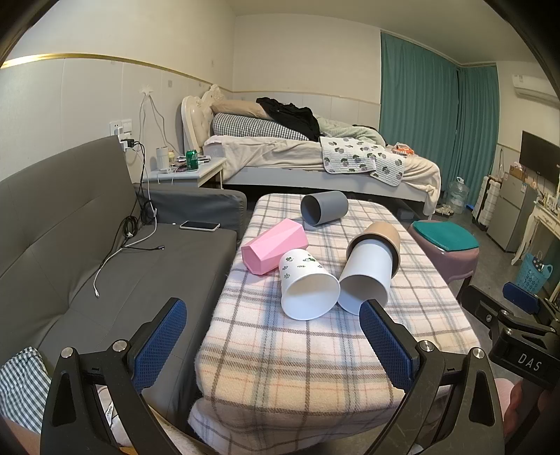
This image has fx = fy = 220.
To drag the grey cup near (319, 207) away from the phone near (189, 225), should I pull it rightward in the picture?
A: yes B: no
A: yes
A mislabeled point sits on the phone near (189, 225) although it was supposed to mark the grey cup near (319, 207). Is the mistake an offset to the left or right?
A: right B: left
B: left
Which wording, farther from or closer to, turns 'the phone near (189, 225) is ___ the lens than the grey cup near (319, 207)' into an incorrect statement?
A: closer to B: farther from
A: closer to
